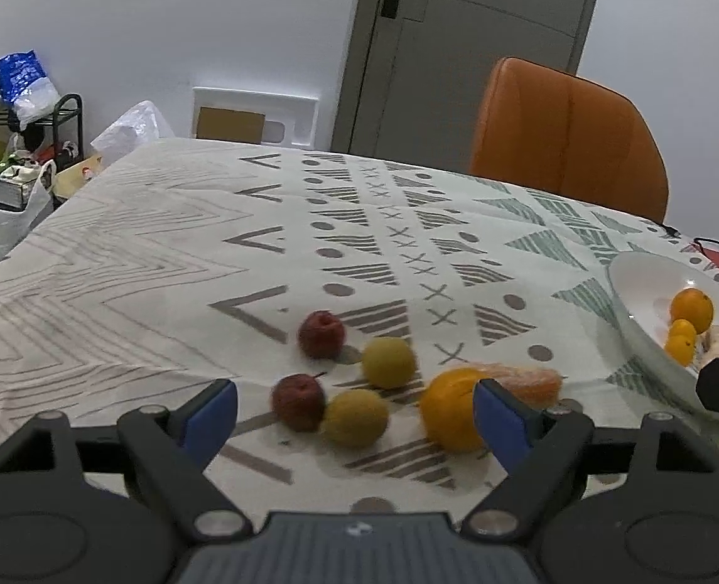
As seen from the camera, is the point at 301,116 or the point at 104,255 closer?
the point at 104,255

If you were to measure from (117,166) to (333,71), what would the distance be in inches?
51.77

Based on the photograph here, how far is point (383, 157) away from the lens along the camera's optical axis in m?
1.720

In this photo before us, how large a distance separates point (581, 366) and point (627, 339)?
0.149ft

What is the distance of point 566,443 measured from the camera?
8.8 centimetres

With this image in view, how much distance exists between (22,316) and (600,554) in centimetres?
27.0

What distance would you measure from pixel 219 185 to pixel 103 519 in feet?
1.210

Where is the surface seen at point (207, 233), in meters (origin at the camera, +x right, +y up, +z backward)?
(-0.107, 0.041, -0.316)

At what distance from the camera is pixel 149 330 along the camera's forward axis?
224mm

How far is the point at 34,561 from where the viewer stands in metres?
0.041

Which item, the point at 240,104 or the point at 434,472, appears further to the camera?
the point at 240,104

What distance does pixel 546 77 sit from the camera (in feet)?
2.444

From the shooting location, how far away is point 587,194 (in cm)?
82.4

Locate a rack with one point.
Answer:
(4, 152)

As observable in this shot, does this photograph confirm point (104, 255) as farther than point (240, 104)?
No

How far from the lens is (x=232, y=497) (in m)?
0.163

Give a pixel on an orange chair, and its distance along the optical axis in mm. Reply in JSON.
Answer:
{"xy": [569, 149], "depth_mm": 796}

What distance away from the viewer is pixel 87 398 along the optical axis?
0.595ft

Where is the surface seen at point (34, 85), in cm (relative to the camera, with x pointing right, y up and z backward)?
(-119.6, 74.8, -128.4)
